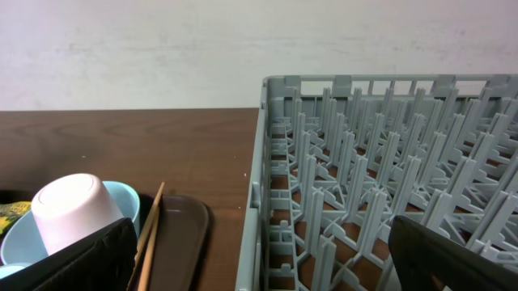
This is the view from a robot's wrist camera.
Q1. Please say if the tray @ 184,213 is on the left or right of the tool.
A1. left

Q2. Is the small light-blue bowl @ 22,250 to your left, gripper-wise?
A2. yes

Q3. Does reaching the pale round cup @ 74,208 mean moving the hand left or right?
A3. left

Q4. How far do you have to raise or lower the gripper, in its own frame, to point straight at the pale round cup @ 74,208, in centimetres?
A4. down: 7.4 cm

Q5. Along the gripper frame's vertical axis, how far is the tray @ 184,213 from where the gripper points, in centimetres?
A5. down: 14.6 cm

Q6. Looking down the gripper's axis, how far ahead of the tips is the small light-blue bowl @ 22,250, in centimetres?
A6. ~11.3 cm

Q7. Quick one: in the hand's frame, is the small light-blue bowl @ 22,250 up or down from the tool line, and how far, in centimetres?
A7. down: 12.7 cm

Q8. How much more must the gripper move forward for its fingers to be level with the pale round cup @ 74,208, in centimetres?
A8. ~10.9 cm

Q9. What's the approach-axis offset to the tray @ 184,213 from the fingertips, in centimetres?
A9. ~19.2 cm

